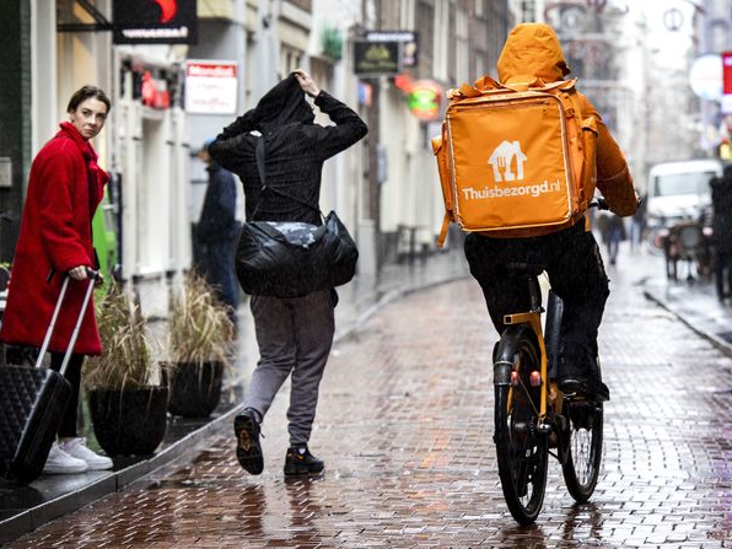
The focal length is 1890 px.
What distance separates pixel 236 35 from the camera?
29235 millimetres

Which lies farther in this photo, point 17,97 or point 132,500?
point 17,97

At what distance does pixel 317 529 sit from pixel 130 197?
654 inches

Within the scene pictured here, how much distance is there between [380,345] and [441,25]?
38.6m

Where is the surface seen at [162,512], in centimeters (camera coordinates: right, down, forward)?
(-93, 109, 860)

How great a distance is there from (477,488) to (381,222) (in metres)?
36.9

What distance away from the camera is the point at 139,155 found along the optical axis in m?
25.1

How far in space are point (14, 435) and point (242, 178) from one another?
1874 millimetres

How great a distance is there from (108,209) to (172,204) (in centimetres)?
936

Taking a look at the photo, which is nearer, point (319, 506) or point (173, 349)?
point (319, 506)

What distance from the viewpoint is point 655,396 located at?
1384 centimetres

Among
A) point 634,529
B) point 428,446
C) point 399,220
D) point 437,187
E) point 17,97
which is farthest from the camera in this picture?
point 437,187

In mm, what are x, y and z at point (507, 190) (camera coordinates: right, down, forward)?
(569, -335, 7558)

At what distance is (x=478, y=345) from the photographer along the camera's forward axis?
1922 centimetres

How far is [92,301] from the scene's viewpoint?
31.1ft

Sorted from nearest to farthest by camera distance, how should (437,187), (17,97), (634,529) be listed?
(634,529) → (17,97) → (437,187)

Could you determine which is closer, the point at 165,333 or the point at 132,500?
the point at 132,500

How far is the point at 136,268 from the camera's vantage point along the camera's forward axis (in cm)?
2458

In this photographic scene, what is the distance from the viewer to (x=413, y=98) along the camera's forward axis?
161ft

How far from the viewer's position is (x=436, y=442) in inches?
434

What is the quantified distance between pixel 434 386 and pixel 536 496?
691 cm

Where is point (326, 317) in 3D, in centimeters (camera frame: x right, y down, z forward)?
(-20, 22, 957)

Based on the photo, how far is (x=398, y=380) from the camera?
50.7 feet
